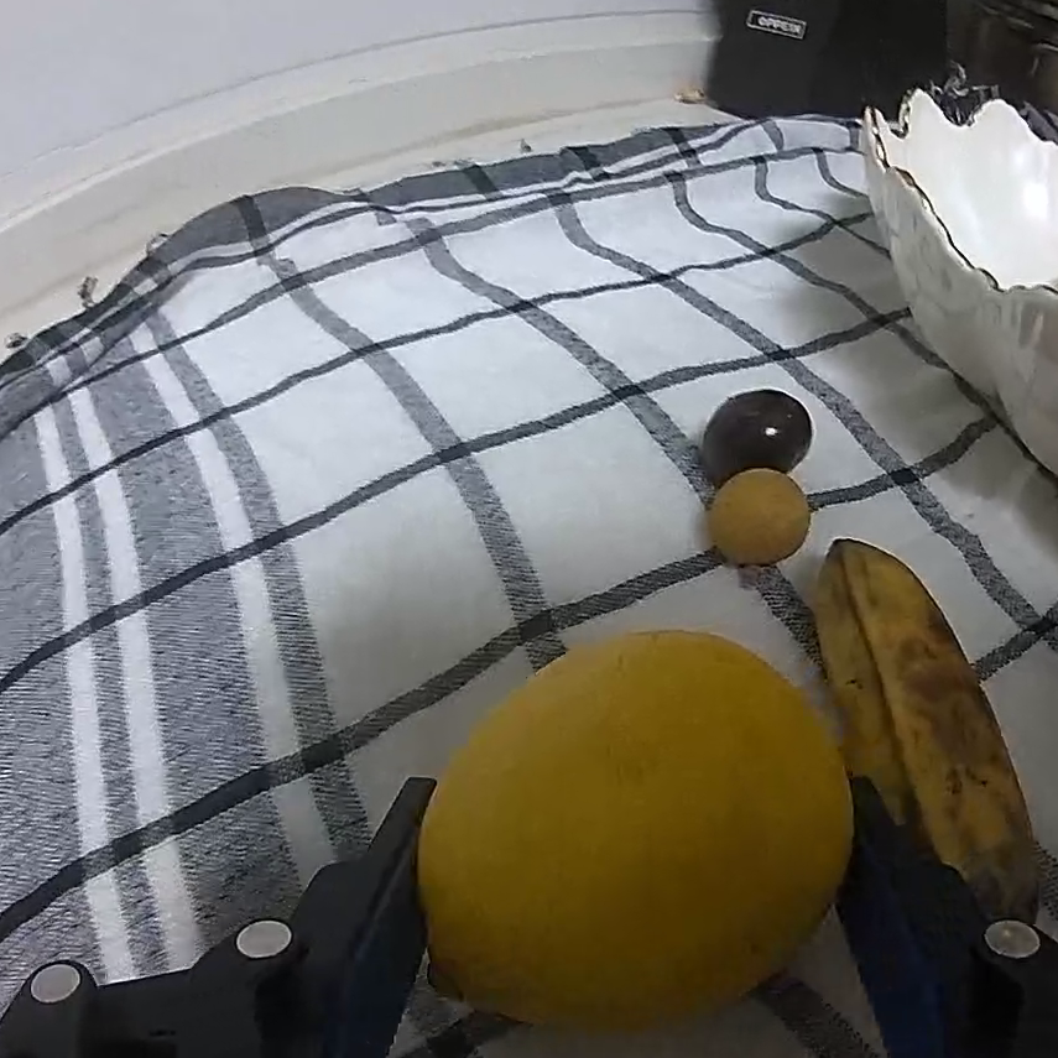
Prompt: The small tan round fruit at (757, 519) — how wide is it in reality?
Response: It's about 0.02 metres across.

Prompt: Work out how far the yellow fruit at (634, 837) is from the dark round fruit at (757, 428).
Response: It's about 0.12 metres.

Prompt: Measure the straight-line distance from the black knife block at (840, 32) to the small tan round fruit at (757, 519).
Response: ~0.37 metres

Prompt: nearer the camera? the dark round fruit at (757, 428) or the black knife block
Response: I'd say the dark round fruit.

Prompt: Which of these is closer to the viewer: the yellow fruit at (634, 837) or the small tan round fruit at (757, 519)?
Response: The yellow fruit is the nearer one.

